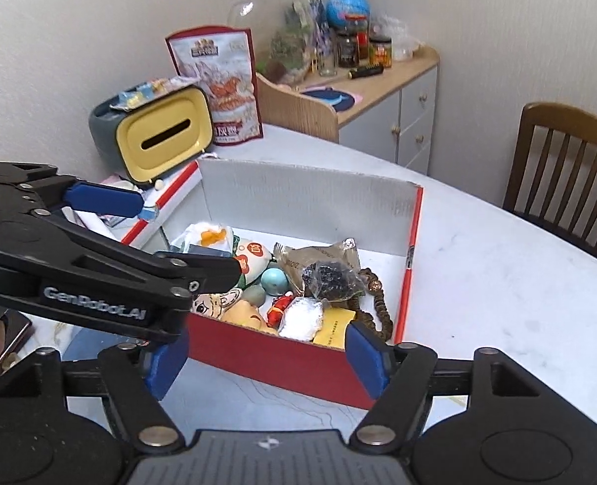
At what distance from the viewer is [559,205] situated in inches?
36.06

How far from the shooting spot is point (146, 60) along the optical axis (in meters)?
0.665

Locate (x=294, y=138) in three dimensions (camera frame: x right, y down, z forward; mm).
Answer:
(-7, -205, 706)

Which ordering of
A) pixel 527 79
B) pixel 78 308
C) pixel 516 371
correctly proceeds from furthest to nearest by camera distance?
pixel 527 79 → pixel 78 308 → pixel 516 371

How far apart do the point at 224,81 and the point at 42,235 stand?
583mm

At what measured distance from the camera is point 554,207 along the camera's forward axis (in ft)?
3.063

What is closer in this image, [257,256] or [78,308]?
[78,308]

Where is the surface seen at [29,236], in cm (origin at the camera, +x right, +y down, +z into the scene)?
(-9.3, -0.2, 10.4)

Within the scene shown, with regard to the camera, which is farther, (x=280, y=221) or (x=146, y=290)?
(x=280, y=221)

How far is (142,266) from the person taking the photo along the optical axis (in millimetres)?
131

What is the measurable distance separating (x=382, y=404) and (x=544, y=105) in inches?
40.55

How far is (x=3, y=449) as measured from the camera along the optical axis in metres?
0.039

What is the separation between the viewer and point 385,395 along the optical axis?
0.236ft

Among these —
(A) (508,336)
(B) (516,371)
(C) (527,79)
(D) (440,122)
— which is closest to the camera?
(B) (516,371)

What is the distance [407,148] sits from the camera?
3.371 feet

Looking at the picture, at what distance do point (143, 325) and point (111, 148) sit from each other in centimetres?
53.1

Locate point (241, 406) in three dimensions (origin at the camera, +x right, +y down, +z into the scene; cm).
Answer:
(-5.3, 15.9, 33.1)

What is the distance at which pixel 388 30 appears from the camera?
94.4 cm

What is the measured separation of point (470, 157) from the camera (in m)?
1.148

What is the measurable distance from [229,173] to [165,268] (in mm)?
337

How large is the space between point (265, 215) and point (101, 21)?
0.516 meters

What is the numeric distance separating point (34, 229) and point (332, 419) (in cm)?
29.8

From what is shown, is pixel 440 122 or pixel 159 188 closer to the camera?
pixel 159 188
